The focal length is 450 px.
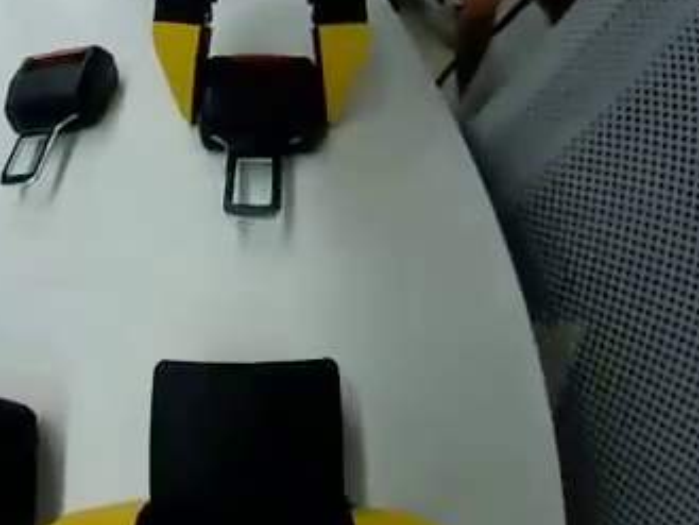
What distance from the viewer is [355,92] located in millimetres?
225

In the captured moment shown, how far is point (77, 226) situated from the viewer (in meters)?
0.160

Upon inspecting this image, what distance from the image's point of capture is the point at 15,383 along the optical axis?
12.4 cm

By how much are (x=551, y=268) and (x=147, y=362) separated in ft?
0.599

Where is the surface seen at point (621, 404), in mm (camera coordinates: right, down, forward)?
(122, 57, 164)

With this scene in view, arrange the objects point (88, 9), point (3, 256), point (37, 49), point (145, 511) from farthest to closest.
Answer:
point (88, 9), point (37, 49), point (3, 256), point (145, 511)

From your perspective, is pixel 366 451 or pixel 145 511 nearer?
pixel 145 511

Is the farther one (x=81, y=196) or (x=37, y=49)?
(x=37, y=49)

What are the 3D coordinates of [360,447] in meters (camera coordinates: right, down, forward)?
(0.005, 0.060, 0.139)

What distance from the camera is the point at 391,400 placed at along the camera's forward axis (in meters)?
0.149

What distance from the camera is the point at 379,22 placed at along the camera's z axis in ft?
0.889

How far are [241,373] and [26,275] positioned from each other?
0.353 ft

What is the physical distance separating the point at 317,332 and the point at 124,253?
0.080 m

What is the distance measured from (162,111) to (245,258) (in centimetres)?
9.6

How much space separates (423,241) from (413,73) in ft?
0.381

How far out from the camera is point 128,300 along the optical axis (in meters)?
0.149

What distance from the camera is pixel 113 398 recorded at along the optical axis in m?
0.131

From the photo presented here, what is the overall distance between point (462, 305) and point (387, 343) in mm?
35

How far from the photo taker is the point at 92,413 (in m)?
0.127

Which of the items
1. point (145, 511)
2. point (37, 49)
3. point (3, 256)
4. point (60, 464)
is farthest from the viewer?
point (37, 49)

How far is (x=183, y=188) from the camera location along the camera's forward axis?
0.177 m

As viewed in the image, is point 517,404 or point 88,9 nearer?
point 517,404

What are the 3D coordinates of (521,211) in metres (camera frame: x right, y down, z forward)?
(0.089, -0.026, 0.218)
